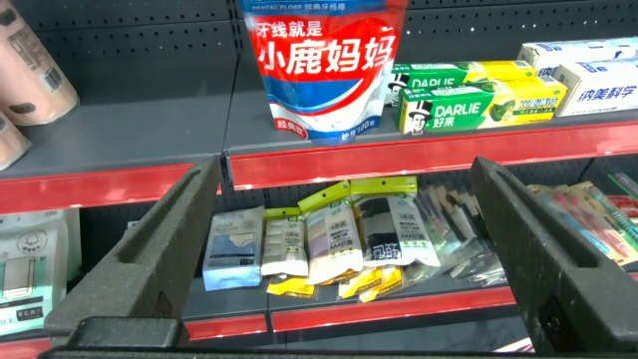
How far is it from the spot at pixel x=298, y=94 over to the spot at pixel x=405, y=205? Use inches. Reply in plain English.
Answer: Estimated: 22.5 inches.
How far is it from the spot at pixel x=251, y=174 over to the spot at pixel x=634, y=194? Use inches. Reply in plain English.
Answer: Estimated: 41.9 inches.
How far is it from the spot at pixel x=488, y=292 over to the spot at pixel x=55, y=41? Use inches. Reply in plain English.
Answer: Estimated: 51.0 inches.
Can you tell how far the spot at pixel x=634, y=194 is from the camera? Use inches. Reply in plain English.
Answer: The camera is 34.5 inches from the spot at pixel x=634, y=194.
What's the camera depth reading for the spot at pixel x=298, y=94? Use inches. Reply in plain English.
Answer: 13.7 inches, roughly.
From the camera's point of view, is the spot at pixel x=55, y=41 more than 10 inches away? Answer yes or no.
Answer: Yes.
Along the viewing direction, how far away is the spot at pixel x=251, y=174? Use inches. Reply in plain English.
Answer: Roughly 15.8 inches.
